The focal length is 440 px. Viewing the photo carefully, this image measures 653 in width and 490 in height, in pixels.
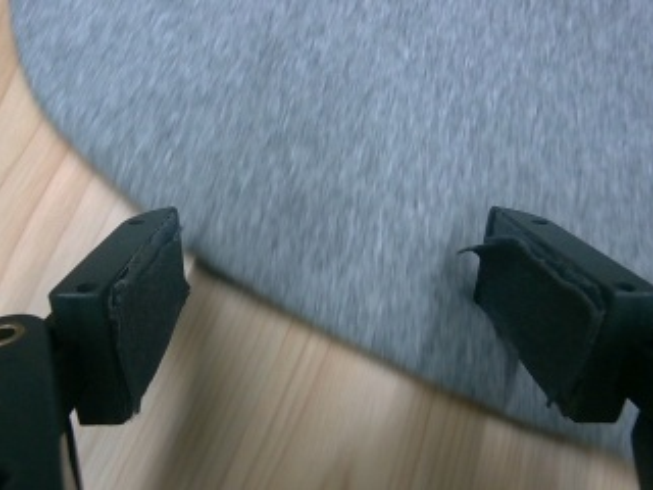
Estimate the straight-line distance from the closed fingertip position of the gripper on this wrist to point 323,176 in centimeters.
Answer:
2.5

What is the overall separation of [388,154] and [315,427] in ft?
0.23

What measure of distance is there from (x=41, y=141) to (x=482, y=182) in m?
0.12

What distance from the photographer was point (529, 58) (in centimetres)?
14.1

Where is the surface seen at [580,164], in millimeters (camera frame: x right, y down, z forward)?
(70, -22, 127)

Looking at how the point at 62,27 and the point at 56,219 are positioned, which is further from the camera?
the point at 62,27

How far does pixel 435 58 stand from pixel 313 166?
5.5cm

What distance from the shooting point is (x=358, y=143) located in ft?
0.40

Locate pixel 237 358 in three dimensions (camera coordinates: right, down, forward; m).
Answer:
(-0.020, 0.025, 0.098)

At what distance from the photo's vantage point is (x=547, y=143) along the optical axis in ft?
0.42

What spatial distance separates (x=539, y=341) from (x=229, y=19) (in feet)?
0.40

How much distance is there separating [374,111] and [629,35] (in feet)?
0.31

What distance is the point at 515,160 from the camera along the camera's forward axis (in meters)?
0.12

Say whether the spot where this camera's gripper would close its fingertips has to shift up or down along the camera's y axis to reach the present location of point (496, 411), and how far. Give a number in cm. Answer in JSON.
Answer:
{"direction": "down", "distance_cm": 3.0}

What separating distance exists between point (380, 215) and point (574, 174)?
0.06 m

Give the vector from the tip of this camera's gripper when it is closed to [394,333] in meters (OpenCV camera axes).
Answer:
(0.012, 0.014, -0.010)

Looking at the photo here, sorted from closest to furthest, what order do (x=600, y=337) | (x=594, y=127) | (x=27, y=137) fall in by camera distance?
(x=600, y=337)
(x=27, y=137)
(x=594, y=127)

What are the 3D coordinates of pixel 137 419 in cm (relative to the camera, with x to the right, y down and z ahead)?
(-4.0, 3.7, 9.1)

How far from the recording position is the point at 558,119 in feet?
0.43

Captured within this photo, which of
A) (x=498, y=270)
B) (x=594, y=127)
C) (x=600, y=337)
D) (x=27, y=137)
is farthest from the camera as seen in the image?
(x=594, y=127)

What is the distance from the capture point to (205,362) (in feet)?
0.32

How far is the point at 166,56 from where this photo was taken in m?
0.13

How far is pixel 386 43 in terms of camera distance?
0.14m

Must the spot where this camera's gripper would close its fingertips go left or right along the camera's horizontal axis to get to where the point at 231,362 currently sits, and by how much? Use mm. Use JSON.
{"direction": "left", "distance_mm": 25}

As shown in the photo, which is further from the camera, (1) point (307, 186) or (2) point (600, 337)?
(1) point (307, 186)

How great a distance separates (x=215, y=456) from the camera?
9.0 centimetres
